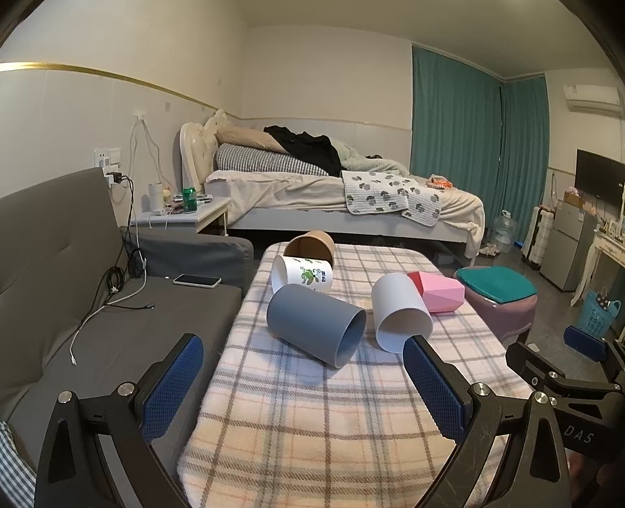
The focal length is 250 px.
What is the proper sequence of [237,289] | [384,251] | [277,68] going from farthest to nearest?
[277,68] > [237,289] > [384,251]

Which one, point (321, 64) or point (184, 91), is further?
point (321, 64)

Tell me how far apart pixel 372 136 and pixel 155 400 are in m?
3.137

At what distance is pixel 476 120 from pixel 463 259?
2371mm

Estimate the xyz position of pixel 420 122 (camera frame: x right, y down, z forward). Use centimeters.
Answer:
(138.9, -168.7, 265.8)

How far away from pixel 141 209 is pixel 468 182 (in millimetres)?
3680

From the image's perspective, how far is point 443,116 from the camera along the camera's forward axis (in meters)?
2.607

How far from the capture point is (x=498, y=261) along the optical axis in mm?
2045

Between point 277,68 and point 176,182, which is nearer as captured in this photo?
point 176,182

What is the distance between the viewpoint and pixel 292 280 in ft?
1.153

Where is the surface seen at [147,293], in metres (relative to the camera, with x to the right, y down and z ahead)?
(-0.550, 0.128, 0.697)

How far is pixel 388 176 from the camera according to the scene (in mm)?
1619

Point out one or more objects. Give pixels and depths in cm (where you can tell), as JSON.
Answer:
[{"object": "phone", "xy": [197, 280], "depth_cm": 79.7}, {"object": "grey cup", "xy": [316, 329], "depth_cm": 24.7}, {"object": "brown paper cup", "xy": [312, 244], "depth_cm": 43.7}, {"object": "plaid-covered table", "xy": [312, 415], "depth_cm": 20.0}, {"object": "faceted pink cup", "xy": [439, 291], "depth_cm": 33.8}, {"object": "grey sofa", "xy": [69, 297]}]

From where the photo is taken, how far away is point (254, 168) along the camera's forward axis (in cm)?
159.7

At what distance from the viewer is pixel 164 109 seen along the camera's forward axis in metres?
1.089

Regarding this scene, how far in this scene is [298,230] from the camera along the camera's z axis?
155.4 cm

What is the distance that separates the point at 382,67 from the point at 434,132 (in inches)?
42.14

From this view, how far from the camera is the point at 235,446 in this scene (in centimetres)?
16.0
